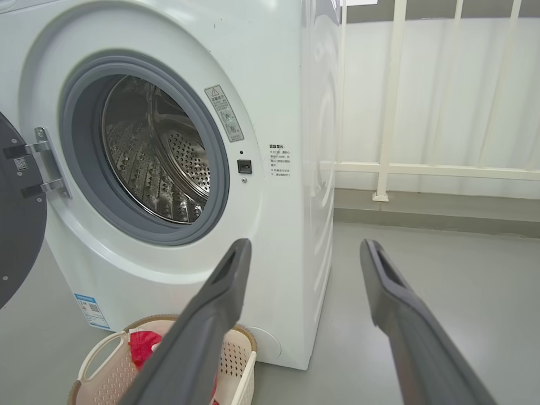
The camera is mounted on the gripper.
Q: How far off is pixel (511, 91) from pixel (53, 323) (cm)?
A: ~173.6 cm.
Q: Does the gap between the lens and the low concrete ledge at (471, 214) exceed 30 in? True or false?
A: True.
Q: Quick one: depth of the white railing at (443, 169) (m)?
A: ~1.095 m.
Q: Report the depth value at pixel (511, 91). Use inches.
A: ~38.1 in.
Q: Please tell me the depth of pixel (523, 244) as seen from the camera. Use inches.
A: ~37.3 in.
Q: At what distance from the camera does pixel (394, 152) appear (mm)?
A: ~1198 mm.
